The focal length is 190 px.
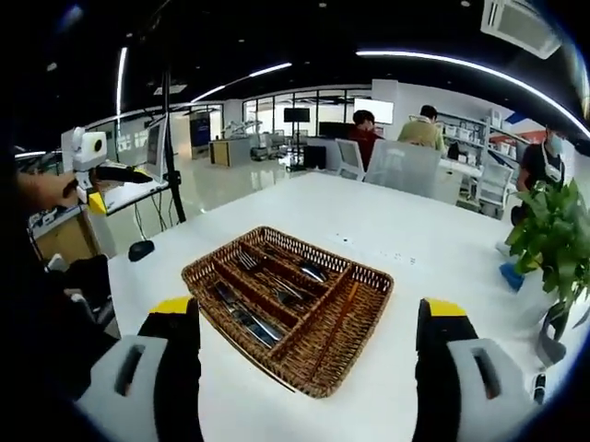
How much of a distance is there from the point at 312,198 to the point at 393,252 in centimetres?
42.9

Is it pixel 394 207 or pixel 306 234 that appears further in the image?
pixel 394 207

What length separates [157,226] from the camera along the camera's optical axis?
2.111 meters

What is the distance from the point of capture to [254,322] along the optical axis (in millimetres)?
291

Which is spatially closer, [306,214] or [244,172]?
[306,214]

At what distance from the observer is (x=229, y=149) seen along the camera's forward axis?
4.609 metres

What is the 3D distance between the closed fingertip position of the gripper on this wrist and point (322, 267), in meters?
0.304

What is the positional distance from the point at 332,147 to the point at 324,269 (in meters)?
4.305

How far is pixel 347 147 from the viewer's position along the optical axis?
2004 millimetres

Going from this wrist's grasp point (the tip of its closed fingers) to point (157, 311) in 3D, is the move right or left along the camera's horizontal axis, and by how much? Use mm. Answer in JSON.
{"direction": "left", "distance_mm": 87}

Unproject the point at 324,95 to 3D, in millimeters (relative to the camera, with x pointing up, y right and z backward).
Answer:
(3610, 574, -5071)

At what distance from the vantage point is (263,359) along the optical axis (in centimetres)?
19.6

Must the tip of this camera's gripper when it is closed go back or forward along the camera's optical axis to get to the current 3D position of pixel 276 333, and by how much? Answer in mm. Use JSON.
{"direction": "forward", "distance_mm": 146}

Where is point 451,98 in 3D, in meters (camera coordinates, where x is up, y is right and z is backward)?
(2.745, 3.466, -2.997)

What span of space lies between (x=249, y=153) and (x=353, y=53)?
3.776 metres

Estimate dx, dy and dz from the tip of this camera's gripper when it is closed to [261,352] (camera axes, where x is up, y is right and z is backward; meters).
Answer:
(-0.125, -0.069, -0.075)

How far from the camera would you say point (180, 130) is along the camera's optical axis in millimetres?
4964

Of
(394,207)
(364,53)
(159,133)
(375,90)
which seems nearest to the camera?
(159,133)

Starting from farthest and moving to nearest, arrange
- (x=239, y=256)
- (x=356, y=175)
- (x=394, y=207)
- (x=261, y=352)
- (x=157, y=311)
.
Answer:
(x=356, y=175)
(x=394, y=207)
(x=239, y=256)
(x=261, y=352)
(x=157, y=311)

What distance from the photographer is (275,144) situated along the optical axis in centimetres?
560.7

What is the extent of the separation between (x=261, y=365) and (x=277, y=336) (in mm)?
59

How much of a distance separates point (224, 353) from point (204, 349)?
0.123ft

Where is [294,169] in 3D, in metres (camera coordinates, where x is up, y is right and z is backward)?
(1.081, -0.254, -4.617)

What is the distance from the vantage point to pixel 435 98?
3240 mm

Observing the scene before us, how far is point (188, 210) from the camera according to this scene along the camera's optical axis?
2.609m

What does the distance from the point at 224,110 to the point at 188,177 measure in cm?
302.3

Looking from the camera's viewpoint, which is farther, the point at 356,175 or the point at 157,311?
the point at 356,175
